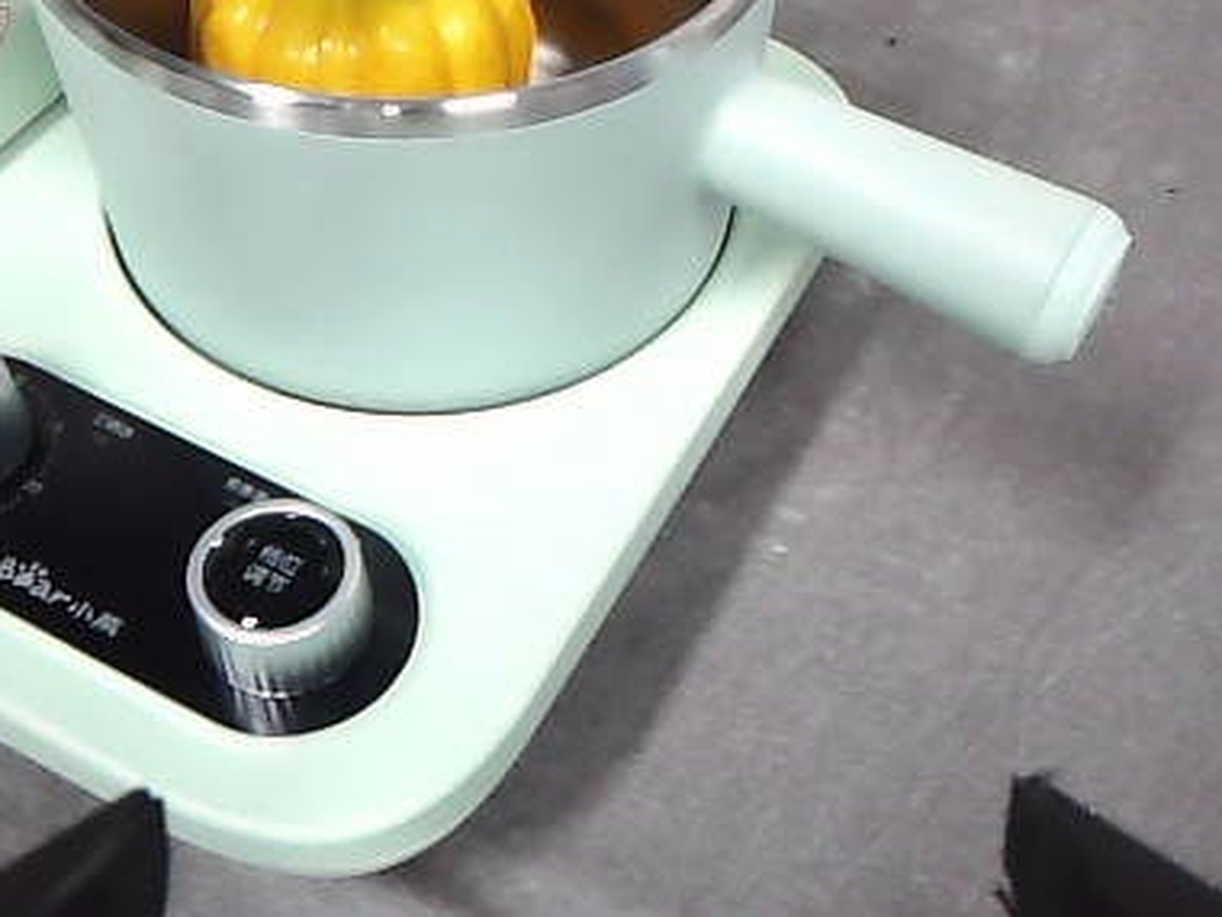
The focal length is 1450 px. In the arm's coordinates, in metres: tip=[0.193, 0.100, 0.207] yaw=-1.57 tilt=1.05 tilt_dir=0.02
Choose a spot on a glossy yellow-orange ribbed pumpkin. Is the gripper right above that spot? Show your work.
Glossy yellow-orange ribbed pumpkin: pixel (368, 4)
Going straight down, the gripper lands: below the image
Offset right in the image ~ -0.051 m
Offset up in the image ~ 0.230 m
Image right, in the arm's axes = (cos(yaw), sin(yaw)) = (cos(-1.57), sin(-1.57)) = (0.001, -1.000)
Image up, in the arm's axes = (-sin(yaw), cos(yaw)) = (1.000, 0.001)
Move = offset right * image right + offset up * image up = -0.051 * (0.001, -1.000) + 0.230 * (1.000, 0.001) = (0.230, 0.051) m
New position = tip + move = (0.193, 0.100) + (0.230, 0.051) = (0.423, 0.151) m
Length of the move = sqrt(0.230**2 + 0.051**2) = 0.236 m
Lined up (within 0.02 m)? 0.236 >= 0.02, so no
